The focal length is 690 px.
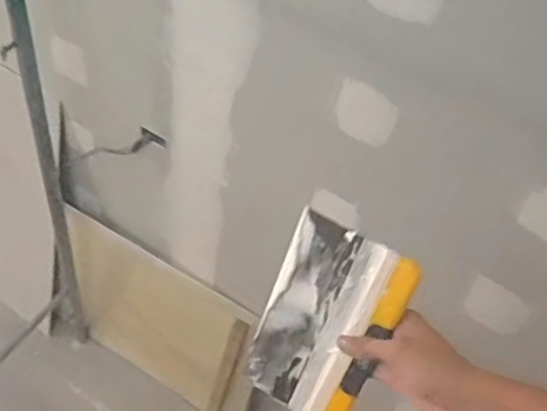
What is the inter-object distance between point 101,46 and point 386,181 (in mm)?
754

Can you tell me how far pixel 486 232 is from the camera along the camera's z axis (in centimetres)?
125.6

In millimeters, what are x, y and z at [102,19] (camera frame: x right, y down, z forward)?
(-388, -423, 1542)

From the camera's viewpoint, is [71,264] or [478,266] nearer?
[478,266]

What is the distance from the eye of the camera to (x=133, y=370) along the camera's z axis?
226.5 cm

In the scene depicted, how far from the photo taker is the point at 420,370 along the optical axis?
1.990 ft

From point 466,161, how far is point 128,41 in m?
0.819

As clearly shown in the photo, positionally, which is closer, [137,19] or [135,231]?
[137,19]

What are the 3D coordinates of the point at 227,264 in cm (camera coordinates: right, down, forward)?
(-12.1, 15.2, 179.3)

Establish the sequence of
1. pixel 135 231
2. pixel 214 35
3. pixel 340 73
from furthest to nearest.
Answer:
pixel 135 231
pixel 214 35
pixel 340 73

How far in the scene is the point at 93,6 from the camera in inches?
60.03

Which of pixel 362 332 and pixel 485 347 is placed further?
pixel 485 347

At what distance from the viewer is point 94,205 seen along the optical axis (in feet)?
6.415

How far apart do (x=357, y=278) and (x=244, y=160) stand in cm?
89.1

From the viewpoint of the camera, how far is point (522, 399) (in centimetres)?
57.5

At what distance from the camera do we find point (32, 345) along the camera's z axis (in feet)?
7.278

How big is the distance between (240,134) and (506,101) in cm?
57.7

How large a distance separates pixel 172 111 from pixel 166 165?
0.516ft

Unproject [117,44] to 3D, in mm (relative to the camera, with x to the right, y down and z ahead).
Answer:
(-364, -375, 1579)

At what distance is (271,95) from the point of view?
1.323 m

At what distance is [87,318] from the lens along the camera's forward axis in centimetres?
218.3

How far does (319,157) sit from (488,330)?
18.89 inches

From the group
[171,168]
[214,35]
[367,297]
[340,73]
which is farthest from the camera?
[171,168]
